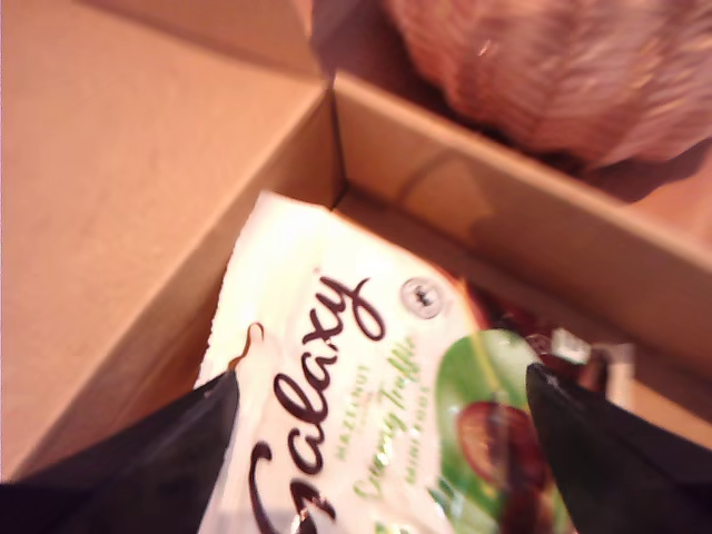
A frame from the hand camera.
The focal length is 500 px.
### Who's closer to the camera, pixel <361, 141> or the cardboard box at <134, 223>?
The cardboard box at <134, 223>.

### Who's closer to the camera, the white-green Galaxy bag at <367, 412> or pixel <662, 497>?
Pixel <662, 497>.

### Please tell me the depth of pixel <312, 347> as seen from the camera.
~14.3 cm.

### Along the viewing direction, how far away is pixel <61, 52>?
~18.8 cm.

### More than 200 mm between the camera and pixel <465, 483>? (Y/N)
N.

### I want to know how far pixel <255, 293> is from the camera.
~15.2 cm.

